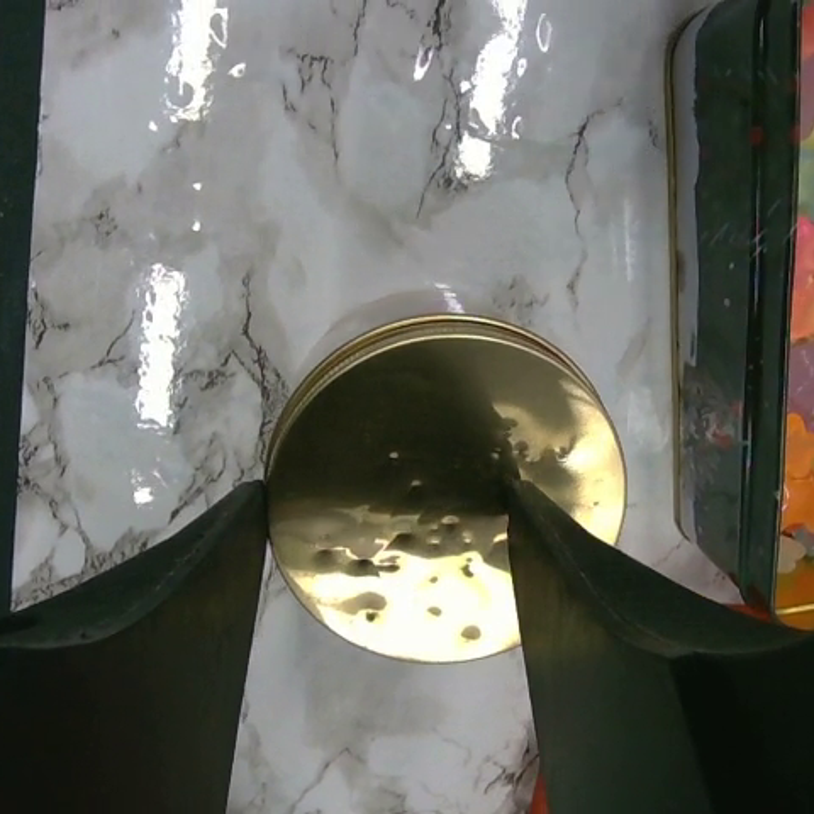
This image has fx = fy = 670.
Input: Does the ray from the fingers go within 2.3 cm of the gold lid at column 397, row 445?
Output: yes
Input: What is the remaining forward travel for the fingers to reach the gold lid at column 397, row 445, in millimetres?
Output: 5
